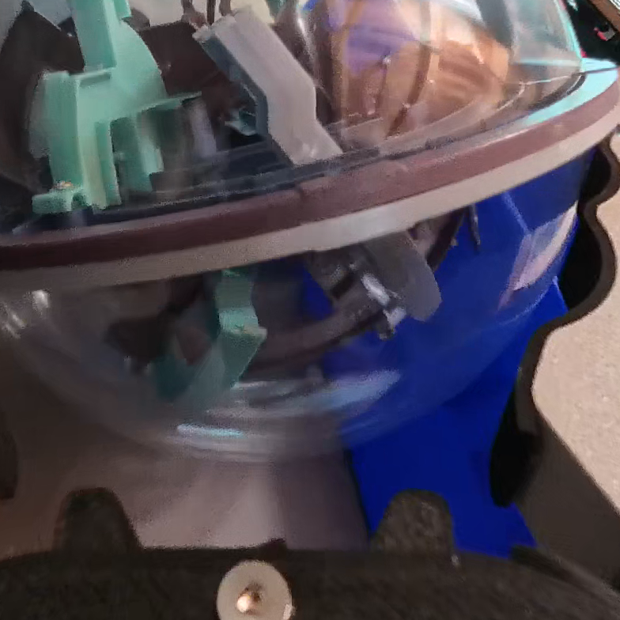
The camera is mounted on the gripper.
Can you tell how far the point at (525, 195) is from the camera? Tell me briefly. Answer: Maybe 0.11 metres.
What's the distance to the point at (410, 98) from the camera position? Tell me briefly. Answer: Roughly 0.10 metres from the viewpoint.
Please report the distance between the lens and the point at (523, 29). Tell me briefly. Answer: About 0.11 metres.
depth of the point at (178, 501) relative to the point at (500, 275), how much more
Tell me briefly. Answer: Just about 0.08 metres.
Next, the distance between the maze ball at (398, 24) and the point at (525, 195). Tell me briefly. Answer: Close to 0.04 metres.
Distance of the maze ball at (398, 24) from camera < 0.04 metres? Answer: No.
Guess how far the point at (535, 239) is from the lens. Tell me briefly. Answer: I'd estimate 0.12 metres.
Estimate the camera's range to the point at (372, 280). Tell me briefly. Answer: Somewhere near 0.11 metres.
